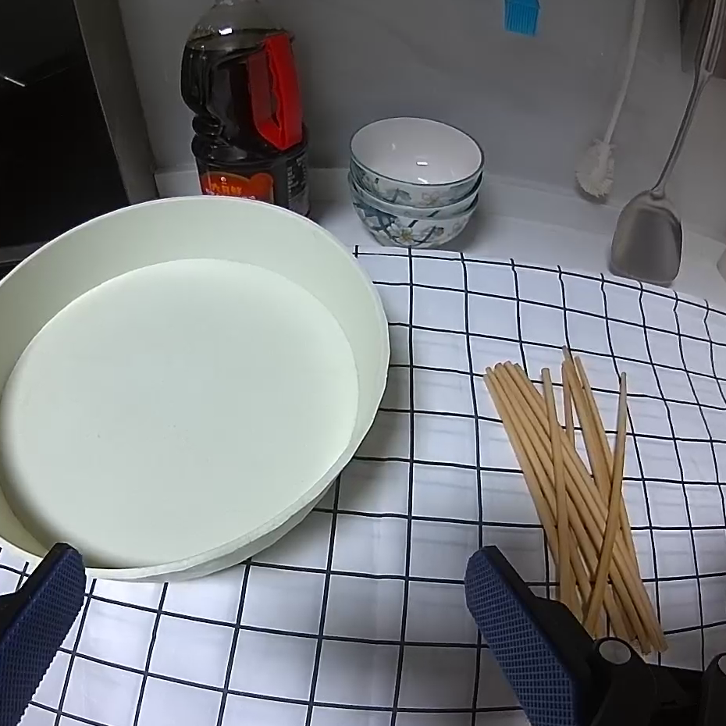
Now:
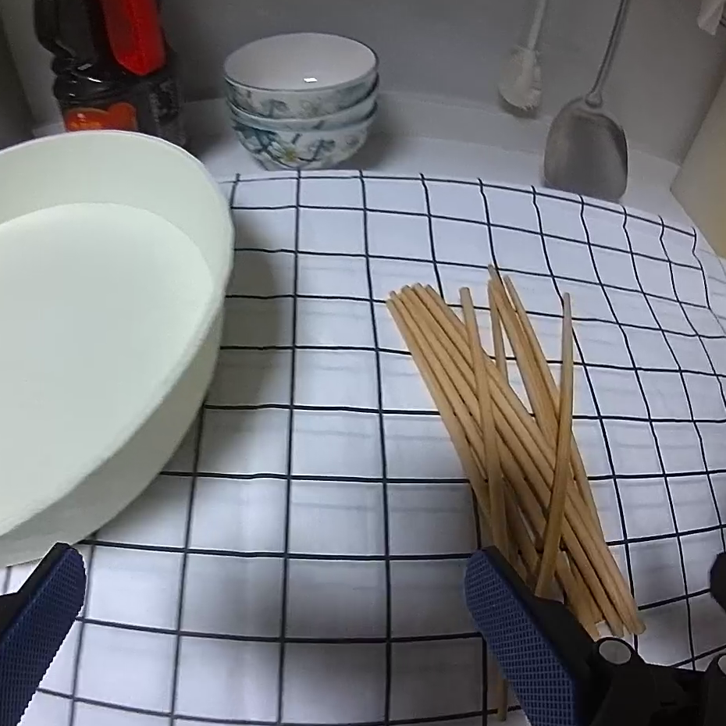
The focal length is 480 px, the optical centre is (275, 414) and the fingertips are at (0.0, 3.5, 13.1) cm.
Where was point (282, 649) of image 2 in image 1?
[401, 651]
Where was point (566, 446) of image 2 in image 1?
[616, 502]
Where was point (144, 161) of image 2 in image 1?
[289, 236]
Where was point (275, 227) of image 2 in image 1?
[393, 302]
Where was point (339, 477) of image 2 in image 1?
[447, 519]
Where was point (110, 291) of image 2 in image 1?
[260, 350]
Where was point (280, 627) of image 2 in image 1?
[400, 634]
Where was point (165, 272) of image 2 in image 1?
[305, 339]
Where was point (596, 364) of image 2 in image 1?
[643, 434]
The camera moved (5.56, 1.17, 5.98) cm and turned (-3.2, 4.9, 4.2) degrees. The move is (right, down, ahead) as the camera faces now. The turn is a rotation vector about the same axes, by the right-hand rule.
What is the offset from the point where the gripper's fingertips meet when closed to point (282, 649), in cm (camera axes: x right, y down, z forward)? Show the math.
Match in image 1: (401, 651)
Lens distortion: too large to triangulate
Depth by eye ≈ 19.2 cm
Right of the camera ≈ 0.3 cm
Down from the camera ≈ 10.3 cm
From the fingertips = (right, down, depth) - fingertips = (0.3, 10.3, 19.2) - (0.0, 3.5, 13.1) = (0.3, 6.8, 6.1) cm
Between the fingers? no
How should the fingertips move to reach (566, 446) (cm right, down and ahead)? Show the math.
Match in image 1: (616, 502)
Lens distortion: too large to triangulate
Depth by eye ≈ 22.1 cm
Right of the camera ≈ 15.5 cm
Down from the camera ≈ 1.7 cm
From the fingertips = (right, down, depth) - fingertips = (15.5, 1.7, 22.1) - (0.0, 3.5, 13.1) = (15.5, -1.8, 9.0) cm
Between the fingers? no
